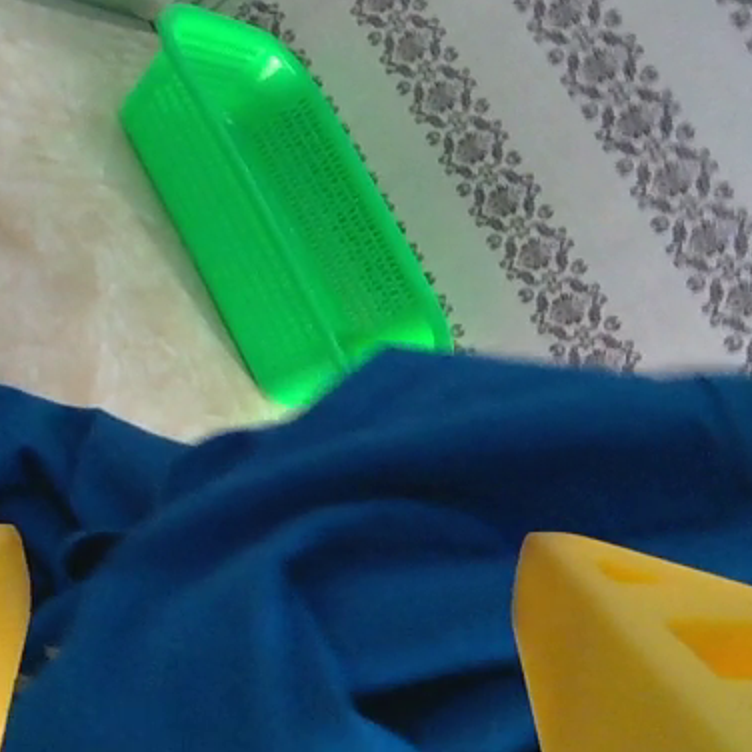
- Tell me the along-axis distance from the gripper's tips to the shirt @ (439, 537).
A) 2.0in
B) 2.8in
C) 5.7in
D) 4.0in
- B
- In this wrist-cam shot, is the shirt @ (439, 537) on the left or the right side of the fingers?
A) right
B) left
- A
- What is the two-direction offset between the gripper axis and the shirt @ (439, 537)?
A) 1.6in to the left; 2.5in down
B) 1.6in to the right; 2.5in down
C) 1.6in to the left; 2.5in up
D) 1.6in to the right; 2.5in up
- B
